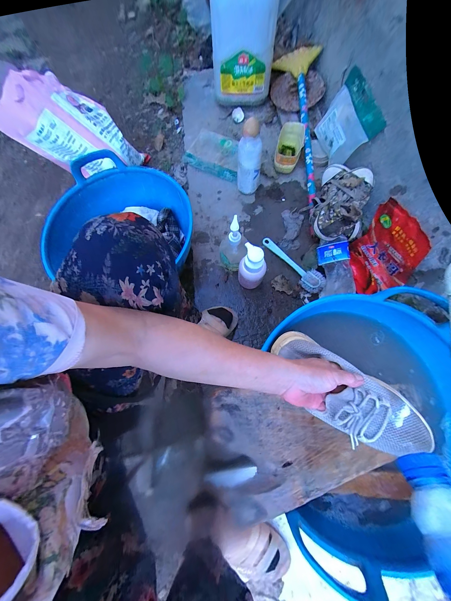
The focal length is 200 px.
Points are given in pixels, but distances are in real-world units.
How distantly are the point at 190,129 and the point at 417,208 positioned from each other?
30.34 inches

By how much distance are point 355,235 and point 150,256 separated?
0.57 meters

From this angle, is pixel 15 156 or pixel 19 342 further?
pixel 15 156

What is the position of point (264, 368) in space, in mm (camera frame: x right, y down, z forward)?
(49, 85, 254)

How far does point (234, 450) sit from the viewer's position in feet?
0.97

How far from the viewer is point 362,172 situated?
0.54 meters

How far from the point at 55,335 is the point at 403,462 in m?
0.37

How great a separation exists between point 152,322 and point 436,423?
544mm

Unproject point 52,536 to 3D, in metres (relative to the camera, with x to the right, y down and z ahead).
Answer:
(-0.120, 0.163, 0.142)

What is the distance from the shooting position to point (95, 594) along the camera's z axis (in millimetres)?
200

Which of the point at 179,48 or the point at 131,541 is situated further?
the point at 179,48

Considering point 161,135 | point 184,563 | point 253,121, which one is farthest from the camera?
point 161,135

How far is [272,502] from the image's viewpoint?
282mm

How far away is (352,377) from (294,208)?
54.4 centimetres

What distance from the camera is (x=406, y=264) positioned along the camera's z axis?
47.8 centimetres

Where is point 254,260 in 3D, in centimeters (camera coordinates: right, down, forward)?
(6.4, -8.7, 44.8)

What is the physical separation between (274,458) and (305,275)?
0.42 m

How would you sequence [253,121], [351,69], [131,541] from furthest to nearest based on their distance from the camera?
[351,69] > [253,121] > [131,541]

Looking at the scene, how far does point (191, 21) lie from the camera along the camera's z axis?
1.07 m

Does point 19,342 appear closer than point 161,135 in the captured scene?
Yes

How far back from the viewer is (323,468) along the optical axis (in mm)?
316

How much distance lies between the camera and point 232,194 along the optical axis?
2.198 ft

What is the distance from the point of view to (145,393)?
39.0 centimetres
